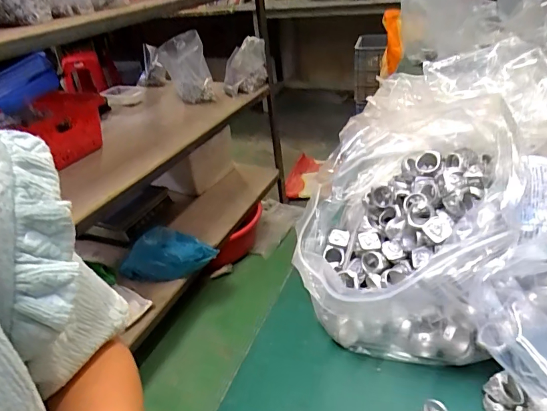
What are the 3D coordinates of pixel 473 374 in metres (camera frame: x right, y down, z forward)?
(0.165, 0.139, 0.346)

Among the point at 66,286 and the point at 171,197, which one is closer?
the point at 66,286

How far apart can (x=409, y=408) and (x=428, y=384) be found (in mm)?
32

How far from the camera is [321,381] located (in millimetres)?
362

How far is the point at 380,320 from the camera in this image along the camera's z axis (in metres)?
0.376

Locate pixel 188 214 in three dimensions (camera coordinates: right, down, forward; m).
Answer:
(-0.327, 0.035, 1.606)

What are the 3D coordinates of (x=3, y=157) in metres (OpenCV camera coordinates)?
(-0.147, -0.026, 0.228)

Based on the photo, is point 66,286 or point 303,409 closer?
point 66,286

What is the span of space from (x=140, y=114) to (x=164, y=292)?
0.736 metres

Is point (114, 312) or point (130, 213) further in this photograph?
point (130, 213)

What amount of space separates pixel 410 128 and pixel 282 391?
0.297 meters

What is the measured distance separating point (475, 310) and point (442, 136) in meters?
0.198

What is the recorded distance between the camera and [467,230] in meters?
0.307

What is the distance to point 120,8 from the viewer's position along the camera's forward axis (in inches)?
42.71

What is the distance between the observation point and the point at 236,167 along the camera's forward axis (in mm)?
1833

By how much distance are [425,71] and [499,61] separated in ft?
0.381

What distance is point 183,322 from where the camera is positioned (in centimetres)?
142.8

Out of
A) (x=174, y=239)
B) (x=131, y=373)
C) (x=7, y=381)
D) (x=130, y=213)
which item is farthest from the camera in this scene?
(x=130, y=213)

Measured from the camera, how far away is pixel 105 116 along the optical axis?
5.174 feet

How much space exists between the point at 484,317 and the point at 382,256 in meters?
0.105

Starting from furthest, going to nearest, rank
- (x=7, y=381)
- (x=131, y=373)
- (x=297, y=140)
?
(x=297, y=140) > (x=131, y=373) > (x=7, y=381)

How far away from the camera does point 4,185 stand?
222 millimetres

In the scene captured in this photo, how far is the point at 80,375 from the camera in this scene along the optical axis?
29.0 centimetres
